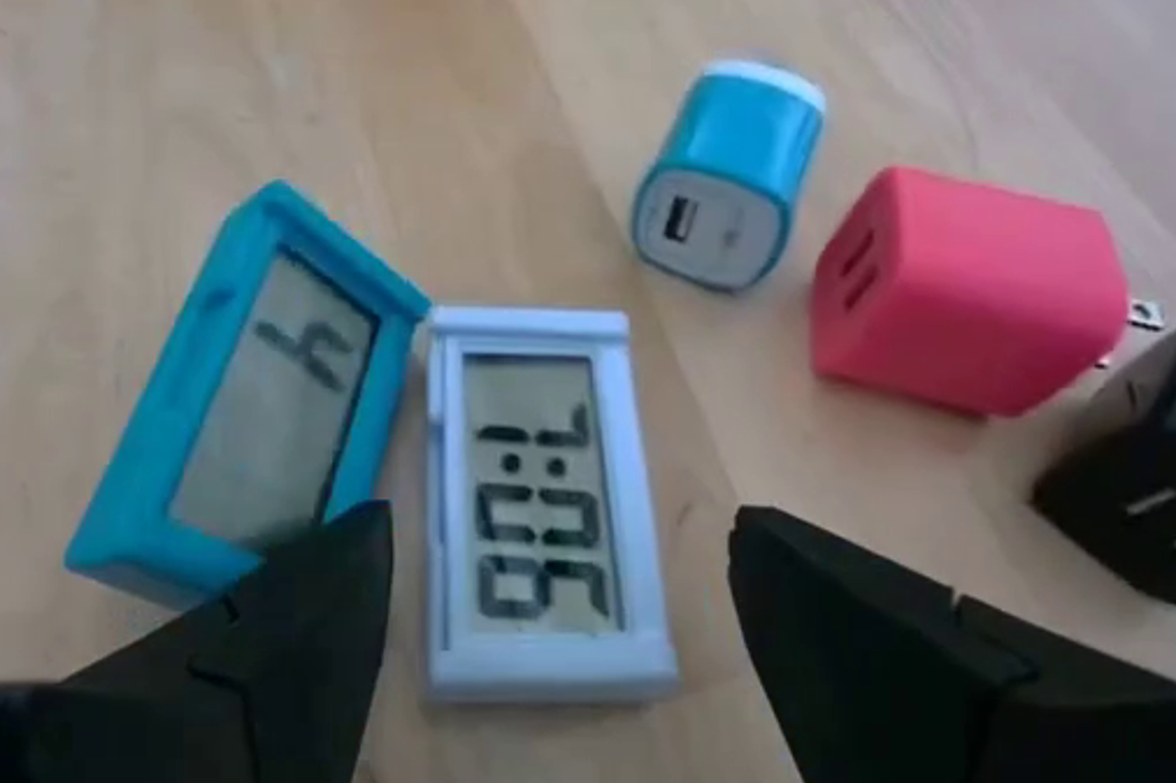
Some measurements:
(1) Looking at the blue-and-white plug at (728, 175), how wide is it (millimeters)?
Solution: 26 mm
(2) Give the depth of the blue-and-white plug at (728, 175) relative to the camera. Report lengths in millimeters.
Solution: 135 mm
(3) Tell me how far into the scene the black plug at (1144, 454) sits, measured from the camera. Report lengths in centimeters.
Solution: 11.9 cm
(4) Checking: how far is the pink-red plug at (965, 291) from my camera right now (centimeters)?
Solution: 12.4 cm
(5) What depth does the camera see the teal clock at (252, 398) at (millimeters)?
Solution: 109 mm
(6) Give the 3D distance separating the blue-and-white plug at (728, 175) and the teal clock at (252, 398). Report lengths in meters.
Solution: 0.091 m
